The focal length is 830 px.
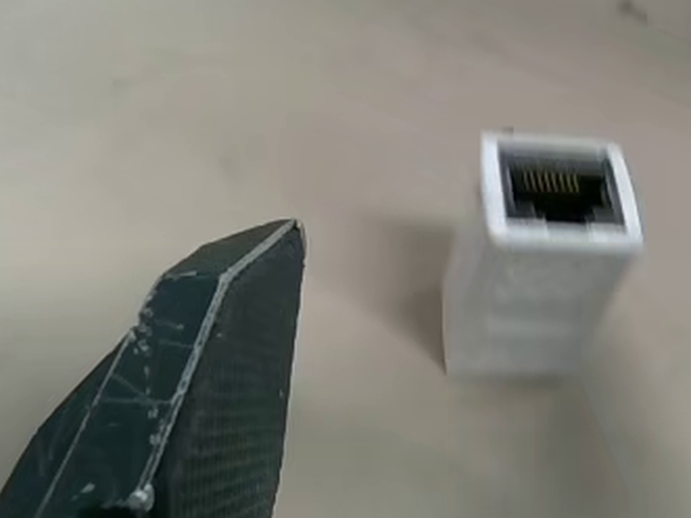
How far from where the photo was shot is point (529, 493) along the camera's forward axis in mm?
106

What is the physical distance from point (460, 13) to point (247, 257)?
0.10m

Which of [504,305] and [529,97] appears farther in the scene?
[529,97]

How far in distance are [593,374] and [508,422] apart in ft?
0.05

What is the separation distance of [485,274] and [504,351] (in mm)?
17

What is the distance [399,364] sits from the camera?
11.7cm

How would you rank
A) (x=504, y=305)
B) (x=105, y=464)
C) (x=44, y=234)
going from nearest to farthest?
(x=105, y=464), (x=504, y=305), (x=44, y=234)

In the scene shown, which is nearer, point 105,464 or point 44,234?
point 105,464

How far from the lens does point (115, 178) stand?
5.32 inches

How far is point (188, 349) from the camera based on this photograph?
0.229ft

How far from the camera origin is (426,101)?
0.15m

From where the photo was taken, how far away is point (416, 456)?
0.11m

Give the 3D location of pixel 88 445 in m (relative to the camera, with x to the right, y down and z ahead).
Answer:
(-0.019, 0.014, 0.065)

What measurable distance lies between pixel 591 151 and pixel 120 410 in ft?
0.21

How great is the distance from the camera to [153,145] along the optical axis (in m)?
0.14

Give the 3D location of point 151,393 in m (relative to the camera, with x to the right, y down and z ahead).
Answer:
(-0.015, 0.010, 0.067)

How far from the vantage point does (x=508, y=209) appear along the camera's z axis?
3.88 inches

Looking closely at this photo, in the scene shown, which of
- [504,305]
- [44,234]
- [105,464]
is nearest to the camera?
[105,464]

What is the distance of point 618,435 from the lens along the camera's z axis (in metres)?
0.11

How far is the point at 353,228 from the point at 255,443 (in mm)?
54

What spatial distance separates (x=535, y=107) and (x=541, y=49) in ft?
0.06

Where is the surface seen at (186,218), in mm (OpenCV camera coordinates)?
(-24, -6, 130)
